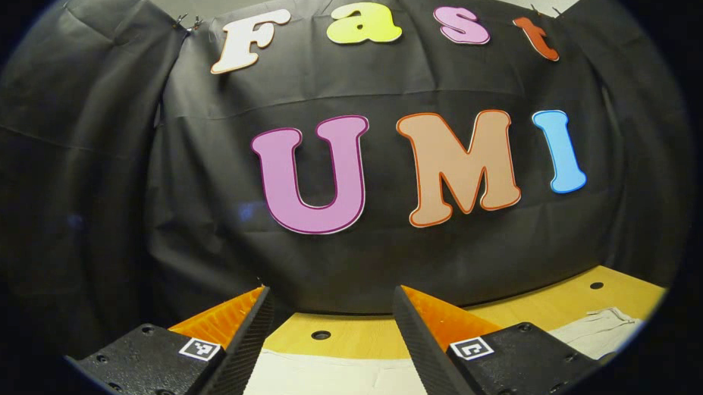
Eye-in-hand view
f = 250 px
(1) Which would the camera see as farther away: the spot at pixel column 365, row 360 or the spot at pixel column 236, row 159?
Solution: spot at pixel column 236, row 159
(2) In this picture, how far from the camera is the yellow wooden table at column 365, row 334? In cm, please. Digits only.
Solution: 54.8
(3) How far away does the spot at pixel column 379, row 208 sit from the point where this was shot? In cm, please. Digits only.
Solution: 58.6
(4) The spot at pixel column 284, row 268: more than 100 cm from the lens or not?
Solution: no
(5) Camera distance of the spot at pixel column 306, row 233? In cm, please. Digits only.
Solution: 60.1
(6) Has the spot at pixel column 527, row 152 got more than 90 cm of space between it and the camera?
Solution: no
